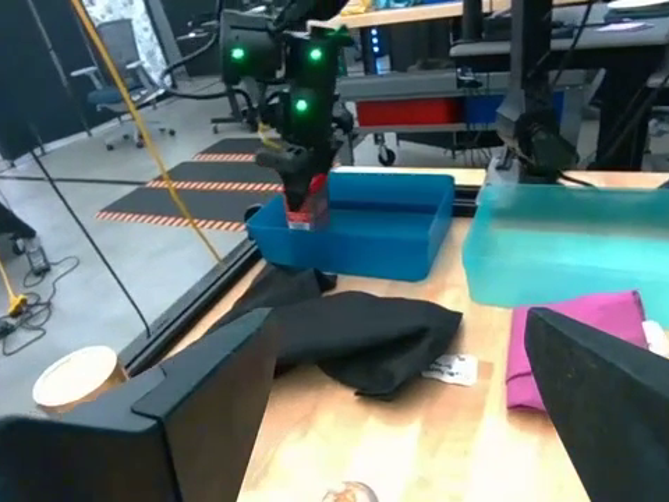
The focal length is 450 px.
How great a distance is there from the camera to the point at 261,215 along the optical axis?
2.127 ft

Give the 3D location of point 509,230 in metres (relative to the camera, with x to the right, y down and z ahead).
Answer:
(0.240, -0.028, 0.608)

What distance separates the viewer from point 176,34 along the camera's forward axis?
5.345 metres

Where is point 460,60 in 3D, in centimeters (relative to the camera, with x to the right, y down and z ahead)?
(31.6, -47.5, 111.4)

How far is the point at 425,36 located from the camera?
2475mm

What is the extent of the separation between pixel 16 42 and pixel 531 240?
570.6cm

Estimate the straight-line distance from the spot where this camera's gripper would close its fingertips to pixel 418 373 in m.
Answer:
0.302

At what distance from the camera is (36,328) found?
2.188 metres

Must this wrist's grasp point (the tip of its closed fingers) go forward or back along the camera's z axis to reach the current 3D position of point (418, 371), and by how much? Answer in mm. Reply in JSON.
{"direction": "forward", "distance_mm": 283}

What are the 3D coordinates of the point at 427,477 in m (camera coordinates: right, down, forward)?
(0.072, 0.174, 0.341)

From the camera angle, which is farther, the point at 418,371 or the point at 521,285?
the point at 521,285

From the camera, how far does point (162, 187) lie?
3.561m

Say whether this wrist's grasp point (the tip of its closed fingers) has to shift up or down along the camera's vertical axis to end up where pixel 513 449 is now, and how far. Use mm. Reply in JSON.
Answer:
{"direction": "down", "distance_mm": 137}

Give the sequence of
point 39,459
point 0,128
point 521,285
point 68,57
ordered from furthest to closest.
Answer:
point 68,57 → point 0,128 → point 521,285 → point 39,459

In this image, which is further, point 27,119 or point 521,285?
point 27,119

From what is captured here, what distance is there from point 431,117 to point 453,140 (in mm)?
443

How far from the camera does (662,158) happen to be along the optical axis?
92.83 inches

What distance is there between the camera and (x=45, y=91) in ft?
16.120

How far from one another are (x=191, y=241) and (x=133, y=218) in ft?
2.382

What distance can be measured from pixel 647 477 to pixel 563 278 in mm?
410

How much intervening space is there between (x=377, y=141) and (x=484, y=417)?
9.618ft

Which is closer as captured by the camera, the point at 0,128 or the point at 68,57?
the point at 0,128

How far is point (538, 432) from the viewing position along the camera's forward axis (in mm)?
354

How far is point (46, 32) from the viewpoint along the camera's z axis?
4799 millimetres

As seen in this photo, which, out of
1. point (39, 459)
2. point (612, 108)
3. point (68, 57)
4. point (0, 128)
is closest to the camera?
point (39, 459)

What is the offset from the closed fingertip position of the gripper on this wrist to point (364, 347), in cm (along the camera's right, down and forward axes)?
(1.3, 6.9, 30.7)

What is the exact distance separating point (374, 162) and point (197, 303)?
2.635 m
